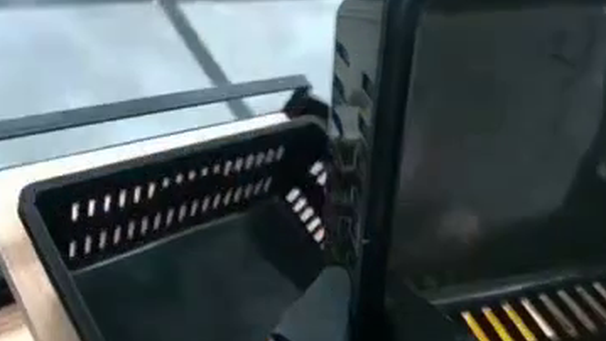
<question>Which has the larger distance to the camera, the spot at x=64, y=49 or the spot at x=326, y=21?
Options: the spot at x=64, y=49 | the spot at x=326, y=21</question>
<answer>the spot at x=326, y=21</answer>
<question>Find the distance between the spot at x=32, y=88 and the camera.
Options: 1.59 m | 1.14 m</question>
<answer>1.59 m</answer>
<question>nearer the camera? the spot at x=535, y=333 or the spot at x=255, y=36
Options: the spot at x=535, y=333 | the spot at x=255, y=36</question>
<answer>the spot at x=535, y=333</answer>
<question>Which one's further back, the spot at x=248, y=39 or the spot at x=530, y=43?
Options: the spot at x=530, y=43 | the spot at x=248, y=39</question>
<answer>the spot at x=248, y=39</answer>
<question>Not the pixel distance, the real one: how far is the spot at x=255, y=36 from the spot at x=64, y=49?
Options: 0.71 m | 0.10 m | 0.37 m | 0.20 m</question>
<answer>0.71 m</answer>
